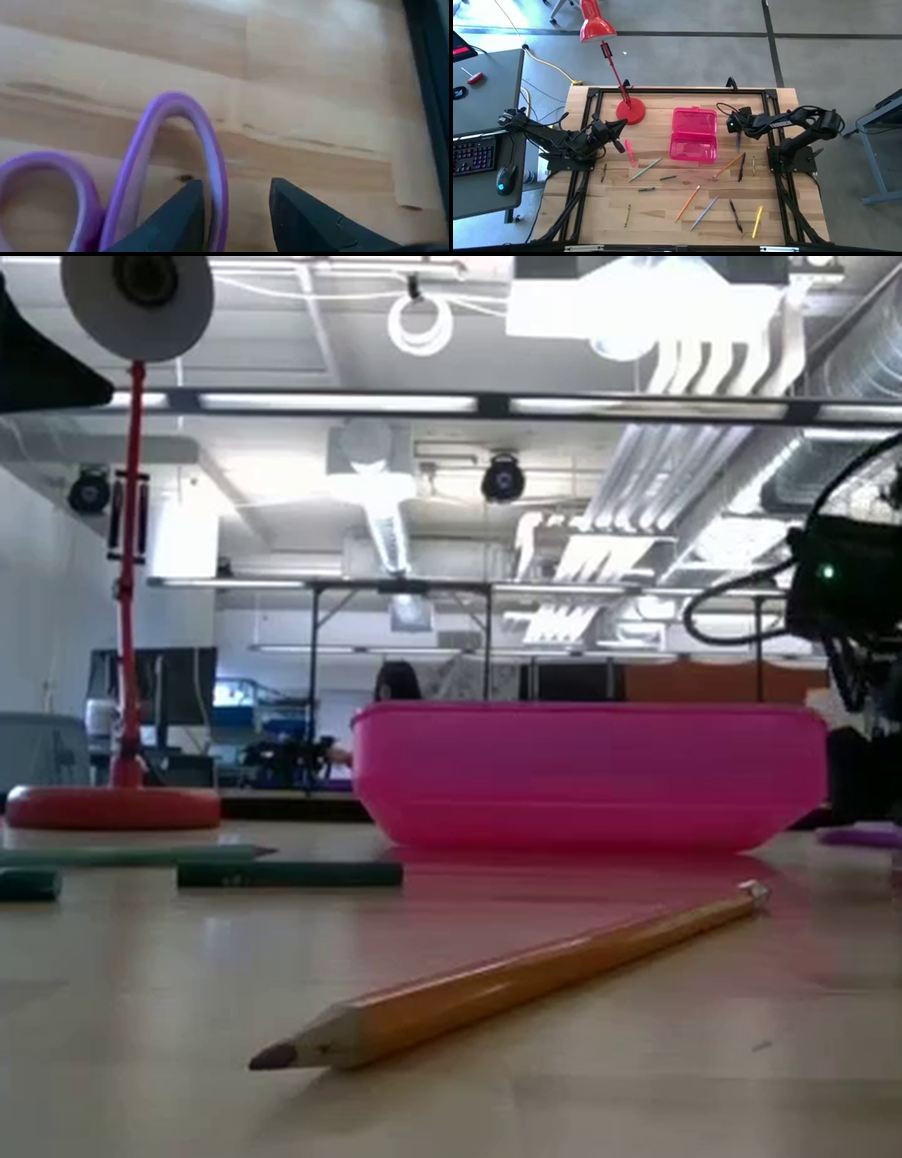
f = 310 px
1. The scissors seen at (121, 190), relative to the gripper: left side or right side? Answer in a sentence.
Compared with the jaws, the scissors seen at (121, 190) is off to the left.
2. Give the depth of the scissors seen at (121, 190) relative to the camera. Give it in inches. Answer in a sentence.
The depth of the scissors seen at (121, 190) is 4 in.
